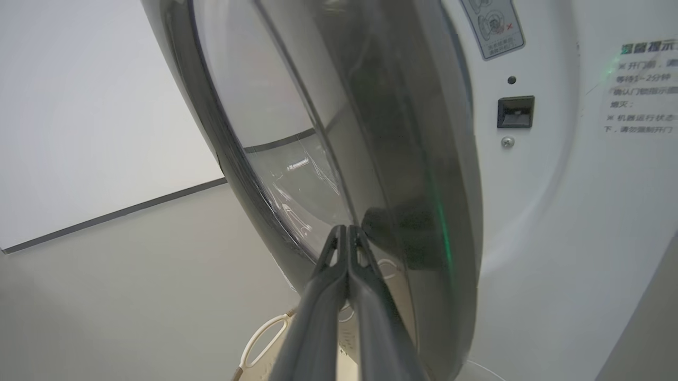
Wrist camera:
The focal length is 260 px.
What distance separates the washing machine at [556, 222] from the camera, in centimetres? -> Roughly 15.7 centimetres.
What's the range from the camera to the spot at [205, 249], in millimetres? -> Looks like 954 millimetres.
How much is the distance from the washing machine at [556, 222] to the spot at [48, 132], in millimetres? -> About 1926 millimetres, straight-line.
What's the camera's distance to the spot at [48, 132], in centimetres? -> It's roughly 121.8 centimetres from the lens.
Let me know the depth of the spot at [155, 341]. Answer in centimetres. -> Approximately 64.6 centimetres.
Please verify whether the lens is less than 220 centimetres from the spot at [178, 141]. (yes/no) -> yes
